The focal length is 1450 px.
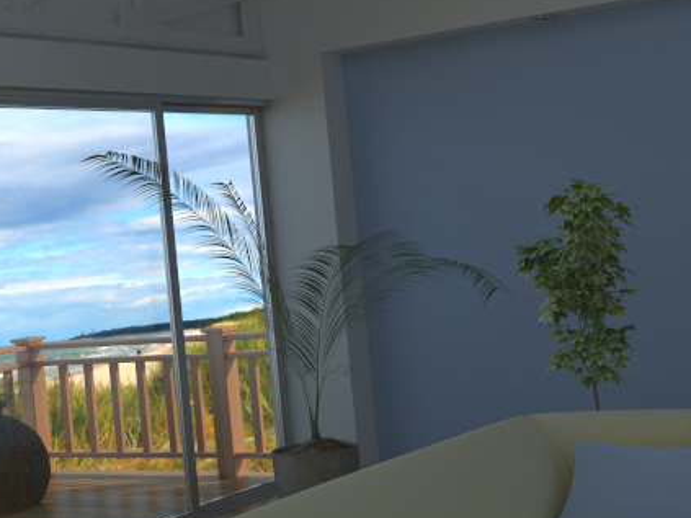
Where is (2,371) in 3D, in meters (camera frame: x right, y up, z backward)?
(-1.38, -0.45, -5.84)

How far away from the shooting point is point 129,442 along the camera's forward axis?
21.2ft

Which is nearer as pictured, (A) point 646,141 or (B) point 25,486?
(B) point 25,486

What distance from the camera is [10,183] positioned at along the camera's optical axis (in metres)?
5.95

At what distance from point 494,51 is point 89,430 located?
8.70 feet

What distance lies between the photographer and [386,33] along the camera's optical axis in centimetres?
712

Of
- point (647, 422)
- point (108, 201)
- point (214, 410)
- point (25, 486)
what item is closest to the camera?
point (647, 422)

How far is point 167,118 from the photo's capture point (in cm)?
693

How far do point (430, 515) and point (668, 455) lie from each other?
31.7 inches

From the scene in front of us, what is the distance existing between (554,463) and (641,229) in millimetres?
2561

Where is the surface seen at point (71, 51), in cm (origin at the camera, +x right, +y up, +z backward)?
(-118, 89, -620)

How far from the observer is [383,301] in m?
7.47

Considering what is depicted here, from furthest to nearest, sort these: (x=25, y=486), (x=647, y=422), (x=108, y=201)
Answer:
1. (x=108, y=201)
2. (x=25, y=486)
3. (x=647, y=422)

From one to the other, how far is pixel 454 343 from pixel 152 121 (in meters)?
1.87

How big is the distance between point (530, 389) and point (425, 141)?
1.34 metres

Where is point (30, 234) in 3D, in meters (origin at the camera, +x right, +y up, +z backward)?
(-1.31, 0.10, -6.02)

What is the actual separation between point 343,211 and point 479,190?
0.73 meters

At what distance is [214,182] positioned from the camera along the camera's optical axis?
7210 millimetres

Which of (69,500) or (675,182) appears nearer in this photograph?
(69,500)

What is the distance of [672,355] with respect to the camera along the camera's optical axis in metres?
6.67

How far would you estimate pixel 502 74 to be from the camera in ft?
23.1

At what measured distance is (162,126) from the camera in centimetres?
677

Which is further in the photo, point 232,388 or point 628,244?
point 232,388
